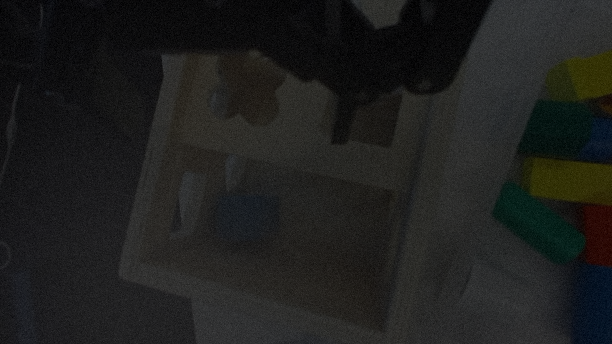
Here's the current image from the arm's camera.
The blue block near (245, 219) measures three centimetres across.
